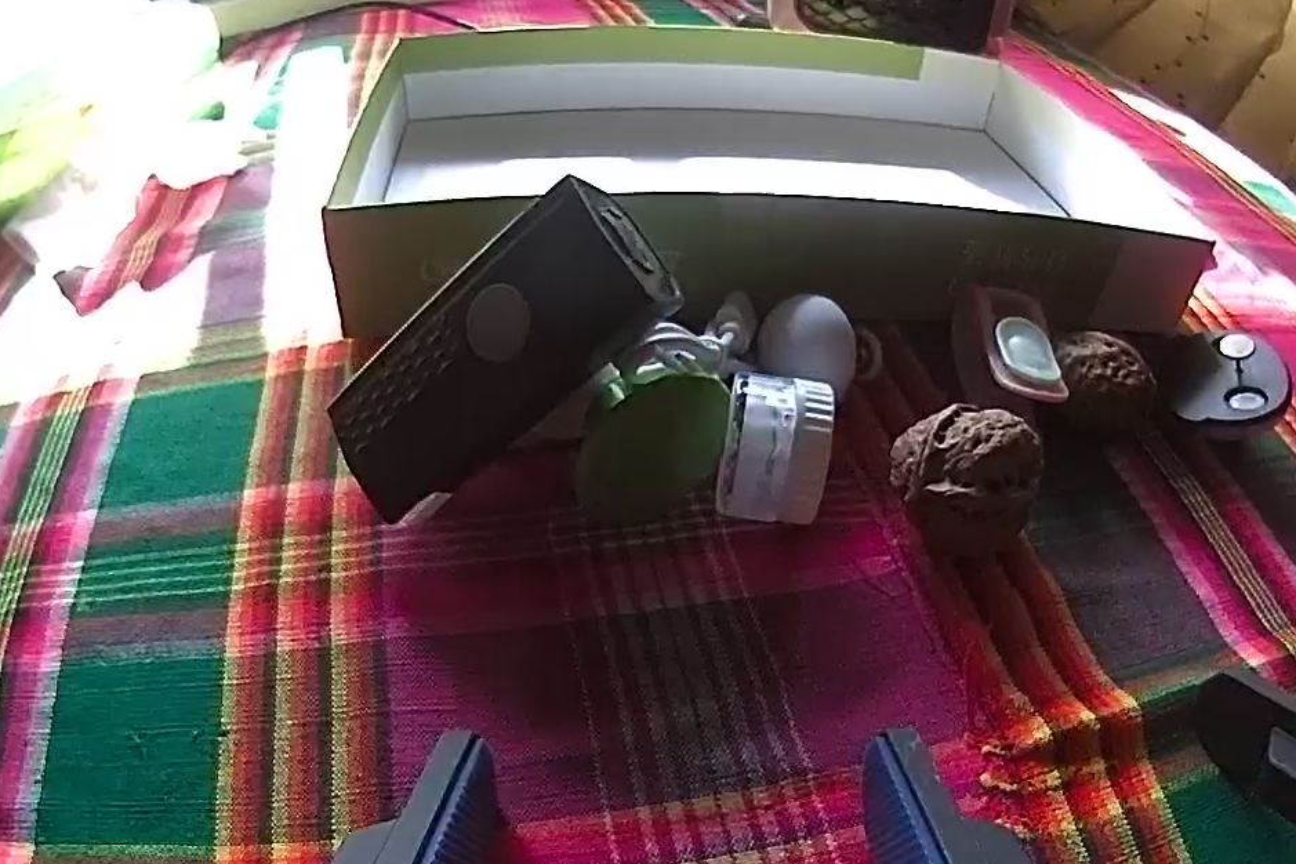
1. In a horizontally flipped copy of this photo, which side of the black round remote would the green jar be on: right or left?
right
2. If this photo were printed on clear film and viewed from the back, would the green jar be on the left or right of the black round remote?
right
